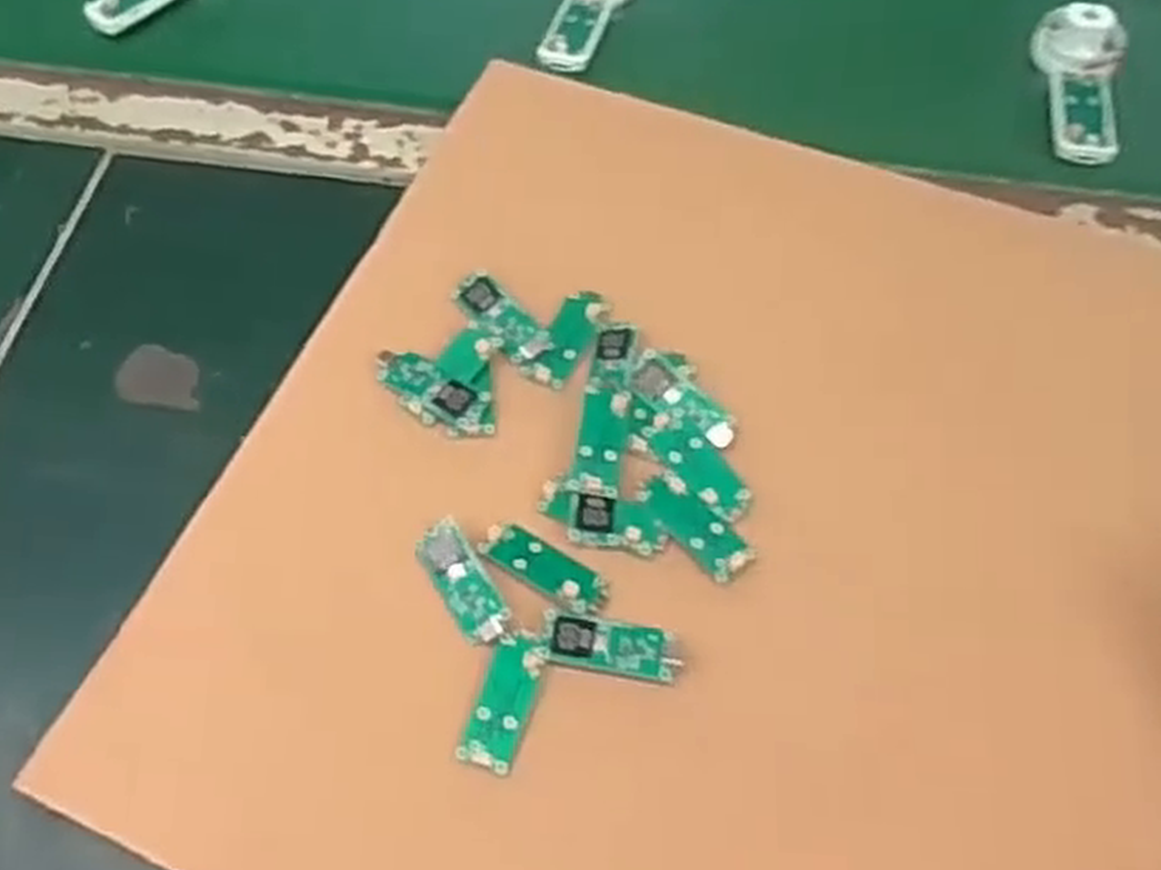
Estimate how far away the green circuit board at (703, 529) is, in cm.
45.3
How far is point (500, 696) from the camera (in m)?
0.416
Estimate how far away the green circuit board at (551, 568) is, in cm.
44.6
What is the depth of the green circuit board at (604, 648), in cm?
42.7
